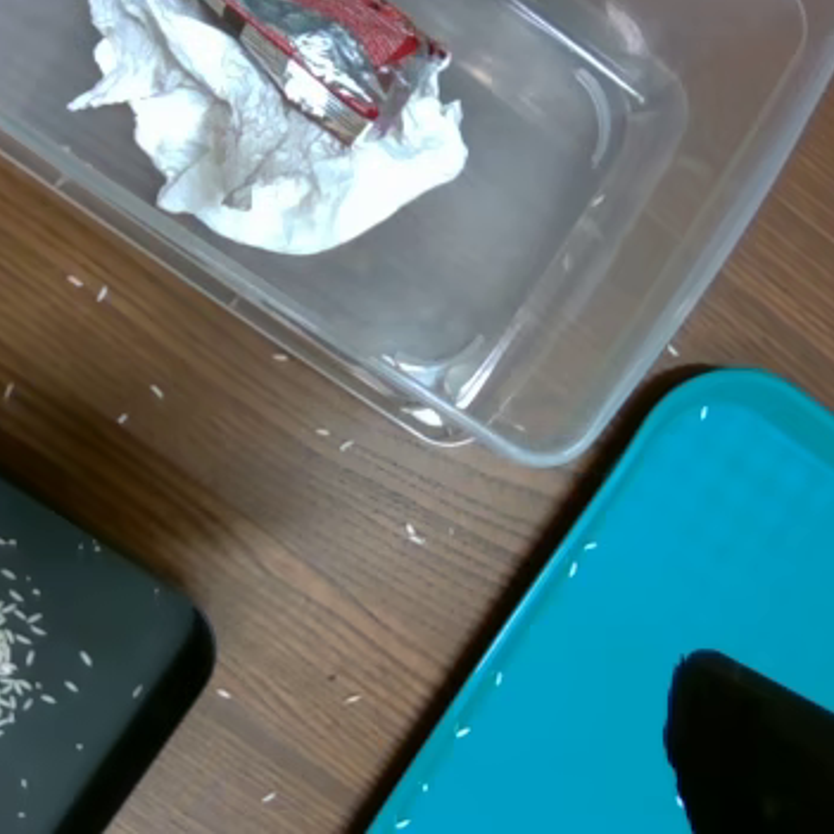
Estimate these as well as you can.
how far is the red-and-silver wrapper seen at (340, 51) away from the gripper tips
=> 233 mm
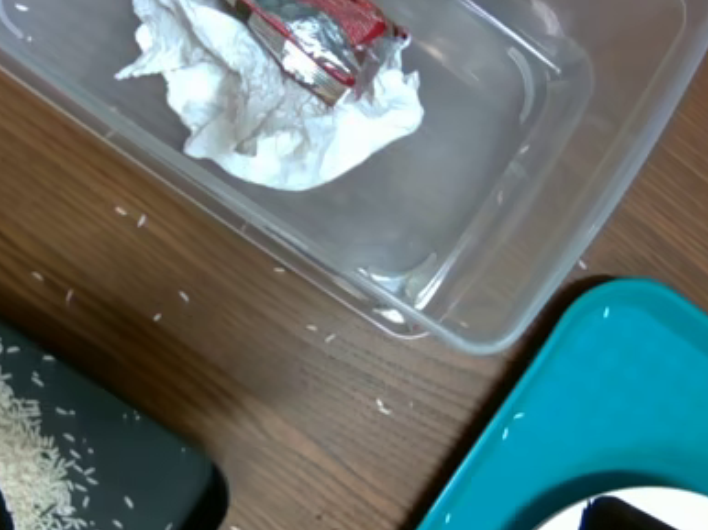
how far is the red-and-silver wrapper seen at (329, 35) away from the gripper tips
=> 233 mm
